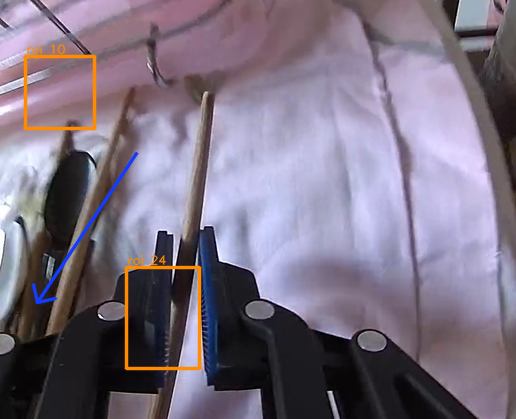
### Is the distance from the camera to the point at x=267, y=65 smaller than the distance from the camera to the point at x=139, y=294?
no

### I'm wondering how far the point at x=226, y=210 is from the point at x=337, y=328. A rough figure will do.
3 in

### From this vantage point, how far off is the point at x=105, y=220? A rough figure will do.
7 in

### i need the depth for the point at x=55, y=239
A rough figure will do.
7 in

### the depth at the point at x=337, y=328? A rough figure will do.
5 in

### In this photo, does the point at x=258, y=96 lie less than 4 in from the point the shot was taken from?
no

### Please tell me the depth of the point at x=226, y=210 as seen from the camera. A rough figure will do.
6 in

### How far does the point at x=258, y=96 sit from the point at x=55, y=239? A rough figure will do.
5 in

